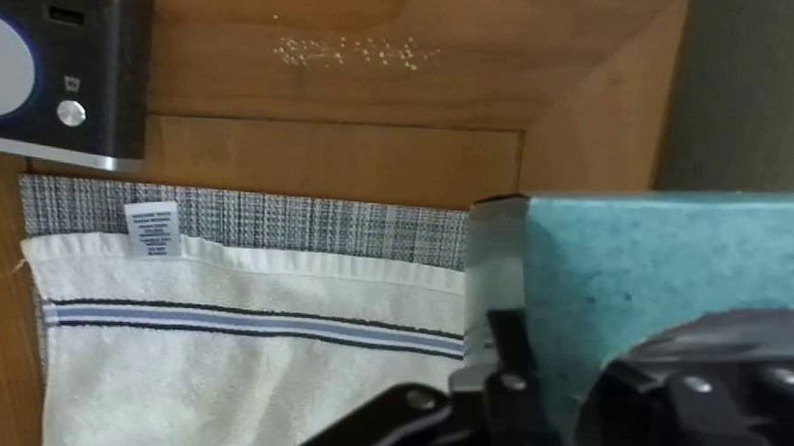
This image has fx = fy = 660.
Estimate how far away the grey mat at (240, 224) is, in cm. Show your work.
True span ≈ 3.1 cm
Endpoints: (238, 246), (243, 192)
Apparent span = √((243 − 238)² + (246 − 192)²) = 54 px
Depth = focal length × true span ÷ apparent span = 660 × 3.1 ÷ 54 = 37.9 cm
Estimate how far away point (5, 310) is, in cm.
36.0
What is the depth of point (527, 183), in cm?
36.8
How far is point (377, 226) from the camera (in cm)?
36.5
